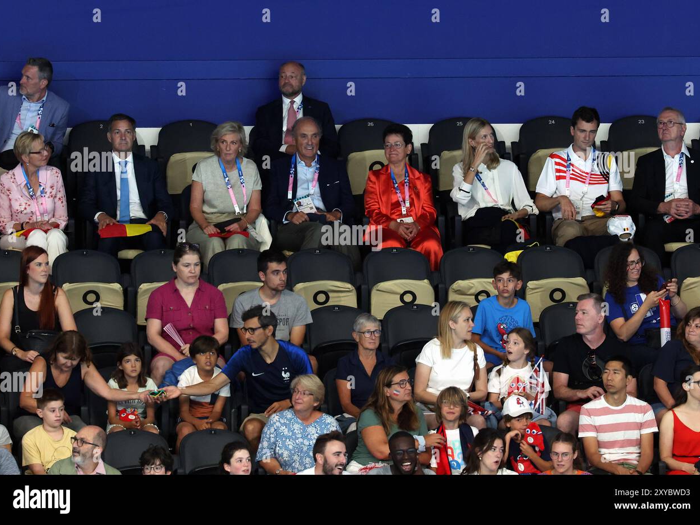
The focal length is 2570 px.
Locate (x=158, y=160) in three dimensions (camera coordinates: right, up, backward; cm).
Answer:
(-130, 69, -1752)

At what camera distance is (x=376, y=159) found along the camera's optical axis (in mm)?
17844

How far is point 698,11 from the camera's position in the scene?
754 inches

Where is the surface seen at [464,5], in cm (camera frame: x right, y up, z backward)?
(84, 189, -1894)

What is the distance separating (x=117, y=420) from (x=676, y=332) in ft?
10.2

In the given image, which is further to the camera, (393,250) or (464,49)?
(464,49)

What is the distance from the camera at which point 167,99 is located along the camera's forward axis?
18548 mm

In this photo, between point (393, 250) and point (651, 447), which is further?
point (393, 250)

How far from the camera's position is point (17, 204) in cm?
1610

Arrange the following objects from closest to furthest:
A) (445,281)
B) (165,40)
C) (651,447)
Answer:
(651,447) → (445,281) → (165,40)

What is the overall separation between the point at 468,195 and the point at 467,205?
0.33 m

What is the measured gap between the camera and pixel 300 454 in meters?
12.7

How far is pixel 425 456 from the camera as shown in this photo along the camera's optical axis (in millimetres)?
12820

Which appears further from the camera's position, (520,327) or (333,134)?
(333,134)

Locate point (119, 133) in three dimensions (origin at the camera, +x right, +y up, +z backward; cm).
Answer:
(-148, 83, -1661)

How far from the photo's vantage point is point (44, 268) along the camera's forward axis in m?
14.1

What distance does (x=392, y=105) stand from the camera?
18.8 metres

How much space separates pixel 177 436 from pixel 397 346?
167cm

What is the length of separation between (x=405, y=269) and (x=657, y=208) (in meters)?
2.11

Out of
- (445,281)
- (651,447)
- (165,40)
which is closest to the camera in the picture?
(651,447)

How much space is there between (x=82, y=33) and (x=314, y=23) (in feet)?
5.58

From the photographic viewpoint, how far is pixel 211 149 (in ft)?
58.3

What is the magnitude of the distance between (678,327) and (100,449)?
3.45 metres
